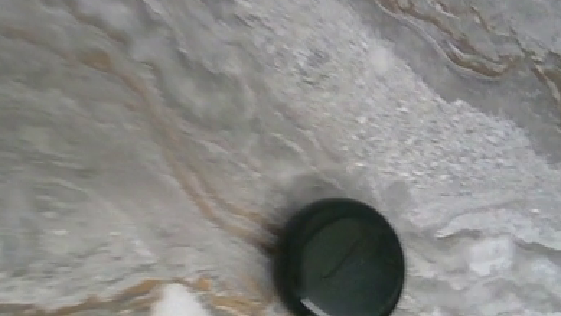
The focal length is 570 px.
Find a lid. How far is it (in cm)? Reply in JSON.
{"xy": [338, 264], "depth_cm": 19.5}
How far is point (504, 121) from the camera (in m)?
0.24
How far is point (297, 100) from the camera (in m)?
0.22
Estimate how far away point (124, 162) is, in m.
0.20
